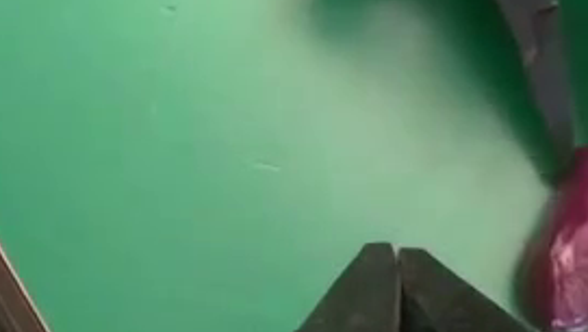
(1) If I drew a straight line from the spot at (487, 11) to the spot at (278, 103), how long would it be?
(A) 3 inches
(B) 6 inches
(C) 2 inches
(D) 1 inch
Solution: A
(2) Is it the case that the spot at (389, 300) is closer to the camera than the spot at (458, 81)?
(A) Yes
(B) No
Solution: A
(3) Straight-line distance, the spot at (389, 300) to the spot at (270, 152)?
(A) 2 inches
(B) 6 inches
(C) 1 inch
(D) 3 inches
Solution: B
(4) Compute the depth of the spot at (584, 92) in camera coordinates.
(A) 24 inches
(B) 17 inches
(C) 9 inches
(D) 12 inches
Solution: C
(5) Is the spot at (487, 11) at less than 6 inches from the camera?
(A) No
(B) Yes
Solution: A
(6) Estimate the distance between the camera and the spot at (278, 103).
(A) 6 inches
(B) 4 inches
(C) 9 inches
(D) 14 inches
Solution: C
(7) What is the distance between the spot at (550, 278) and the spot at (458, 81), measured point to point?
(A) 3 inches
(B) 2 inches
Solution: A
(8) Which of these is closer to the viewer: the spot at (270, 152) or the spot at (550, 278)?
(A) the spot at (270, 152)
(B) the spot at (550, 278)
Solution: B
